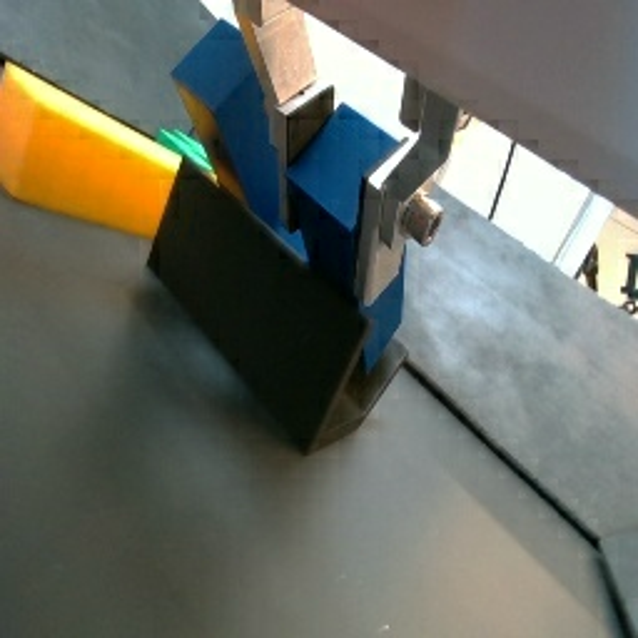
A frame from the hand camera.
The estimated depth of the point at (66, 549) from the camera is 0.079 m.
For the point at (135, 28) versus the point at (449, 365), the deeper object is the point at (135, 28).
The z-distance from the camera to the point at (66, 397) is 0.109 m.
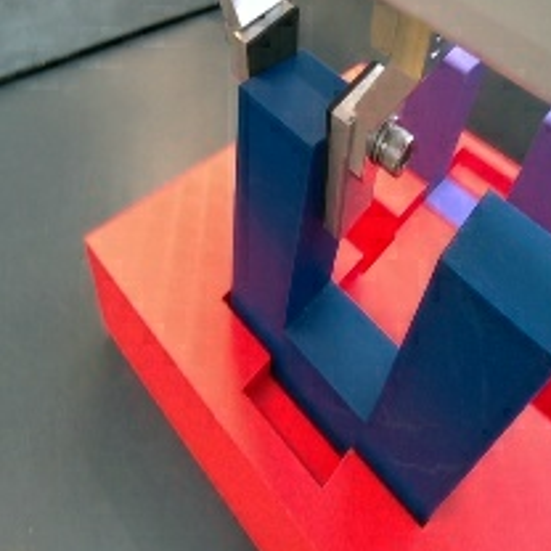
The estimated depth of the point at (22, 549) from the camera is 0.176 m.
For the point at (49, 517) versus the point at (51, 27), the deeper object is the point at (51, 27).
The z-distance from the camera to the point at (192, 337) is 0.173 m.
